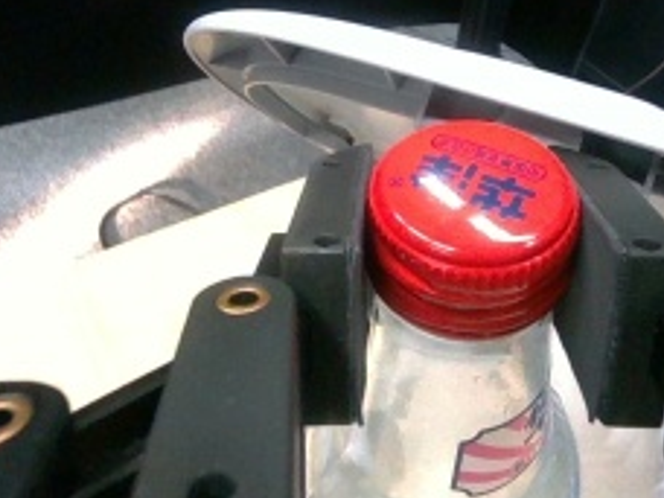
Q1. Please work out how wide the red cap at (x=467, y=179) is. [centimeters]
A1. My estimate is 2.8 centimeters.

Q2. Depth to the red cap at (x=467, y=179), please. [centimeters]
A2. 9.0 centimeters, roughly.

